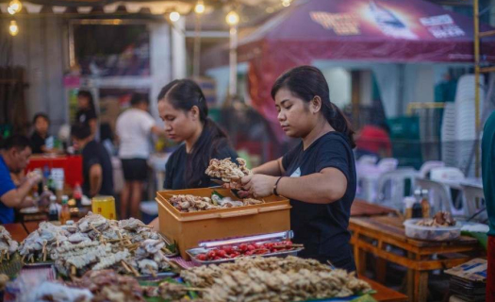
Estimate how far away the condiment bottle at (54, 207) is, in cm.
530.1
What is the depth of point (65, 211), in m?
5.068
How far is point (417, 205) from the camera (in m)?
5.605
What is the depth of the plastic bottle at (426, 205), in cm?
554.7
